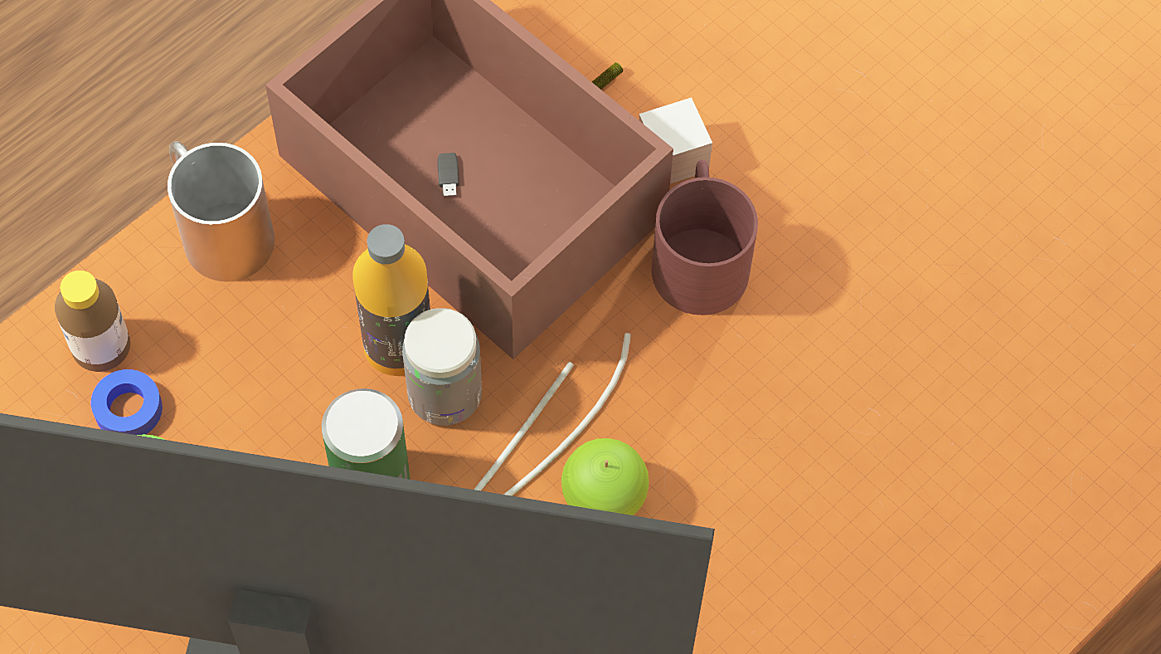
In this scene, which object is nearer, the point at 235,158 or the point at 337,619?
the point at 337,619

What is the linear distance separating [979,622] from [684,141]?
1.639 feet

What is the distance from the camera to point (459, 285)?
2.014 metres

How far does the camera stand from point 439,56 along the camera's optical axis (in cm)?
218.0

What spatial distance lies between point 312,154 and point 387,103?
124 millimetres

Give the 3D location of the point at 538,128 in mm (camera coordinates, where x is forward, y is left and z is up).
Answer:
(2146, 39, 184)

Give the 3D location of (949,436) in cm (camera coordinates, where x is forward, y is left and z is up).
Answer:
(201.6, -32.0, -9.5)

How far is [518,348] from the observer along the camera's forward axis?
203.5 centimetres

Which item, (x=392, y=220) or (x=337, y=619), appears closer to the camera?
(x=337, y=619)

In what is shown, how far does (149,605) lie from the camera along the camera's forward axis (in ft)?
5.641

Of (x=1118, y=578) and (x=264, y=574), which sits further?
(x=1118, y=578)

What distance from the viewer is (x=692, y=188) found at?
6.664 ft

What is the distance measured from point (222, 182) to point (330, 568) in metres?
0.588

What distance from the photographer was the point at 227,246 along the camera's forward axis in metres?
2.016

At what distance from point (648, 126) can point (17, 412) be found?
2.004 feet

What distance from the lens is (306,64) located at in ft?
6.677

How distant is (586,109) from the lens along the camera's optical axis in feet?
6.728

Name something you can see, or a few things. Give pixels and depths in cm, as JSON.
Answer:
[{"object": "jar", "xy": [442, 367], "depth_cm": 191.8}, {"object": "cube", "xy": [681, 135], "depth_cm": 208.9}]
